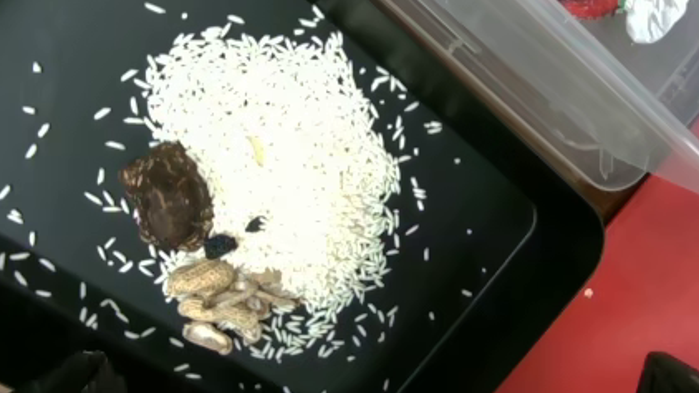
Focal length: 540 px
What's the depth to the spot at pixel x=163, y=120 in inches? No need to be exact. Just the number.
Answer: 9
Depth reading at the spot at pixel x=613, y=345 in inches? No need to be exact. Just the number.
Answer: 12
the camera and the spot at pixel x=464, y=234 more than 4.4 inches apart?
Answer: yes
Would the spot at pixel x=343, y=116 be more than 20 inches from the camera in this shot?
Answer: no
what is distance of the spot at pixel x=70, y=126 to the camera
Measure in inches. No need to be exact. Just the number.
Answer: 8
